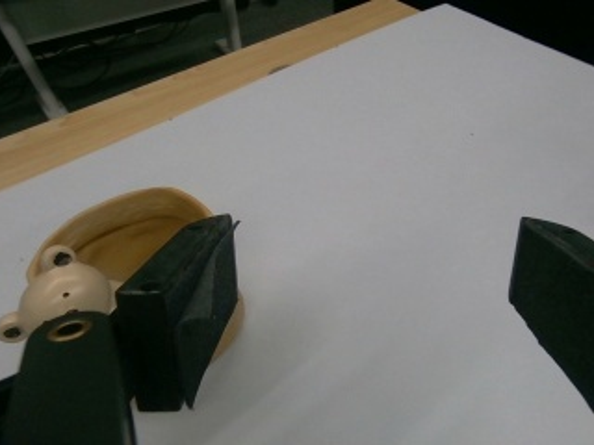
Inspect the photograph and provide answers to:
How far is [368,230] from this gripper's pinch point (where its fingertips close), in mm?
168

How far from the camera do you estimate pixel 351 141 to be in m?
0.338

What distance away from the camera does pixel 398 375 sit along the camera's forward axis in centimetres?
21.4

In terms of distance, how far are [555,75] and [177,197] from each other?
1.330 ft

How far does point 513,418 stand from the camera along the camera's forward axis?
196mm

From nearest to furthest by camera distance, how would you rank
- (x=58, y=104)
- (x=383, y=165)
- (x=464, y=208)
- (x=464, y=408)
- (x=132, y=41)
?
(x=464, y=408) < (x=464, y=208) < (x=383, y=165) < (x=58, y=104) < (x=132, y=41)

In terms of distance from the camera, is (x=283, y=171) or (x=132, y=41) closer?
(x=283, y=171)

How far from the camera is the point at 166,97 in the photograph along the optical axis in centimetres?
42.4

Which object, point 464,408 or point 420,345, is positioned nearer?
point 464,408

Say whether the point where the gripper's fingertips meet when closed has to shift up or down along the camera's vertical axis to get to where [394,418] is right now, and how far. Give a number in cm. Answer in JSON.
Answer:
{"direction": "down", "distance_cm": 9.2}

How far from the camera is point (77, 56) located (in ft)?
5.894

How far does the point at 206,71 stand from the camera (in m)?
0.453

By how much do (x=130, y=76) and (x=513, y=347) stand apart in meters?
1.791

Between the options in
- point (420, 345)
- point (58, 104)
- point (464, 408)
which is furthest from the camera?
point (58, 104)

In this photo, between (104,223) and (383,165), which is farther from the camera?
(383,165)

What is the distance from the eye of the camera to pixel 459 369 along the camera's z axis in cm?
21.3

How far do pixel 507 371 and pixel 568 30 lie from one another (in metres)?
0.634

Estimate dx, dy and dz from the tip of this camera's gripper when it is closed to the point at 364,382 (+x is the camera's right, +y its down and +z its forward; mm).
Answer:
(16, 78, 100)

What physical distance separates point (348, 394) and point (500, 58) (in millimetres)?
391

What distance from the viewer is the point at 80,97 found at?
1599mm

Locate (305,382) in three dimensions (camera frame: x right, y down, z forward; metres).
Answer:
(0.005, 0.085, 0.214)

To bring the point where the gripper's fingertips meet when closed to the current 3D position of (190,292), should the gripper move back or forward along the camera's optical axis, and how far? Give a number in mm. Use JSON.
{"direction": "back", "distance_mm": 36}

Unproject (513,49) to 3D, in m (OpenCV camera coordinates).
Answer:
(0.243, -0.195, 0.430)

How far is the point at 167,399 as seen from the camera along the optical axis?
73mm

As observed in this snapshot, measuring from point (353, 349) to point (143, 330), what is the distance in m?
0.173

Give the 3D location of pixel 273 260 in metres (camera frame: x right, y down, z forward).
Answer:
(-0.014, 0.025, 0.265)

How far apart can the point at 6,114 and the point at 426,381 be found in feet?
5.976
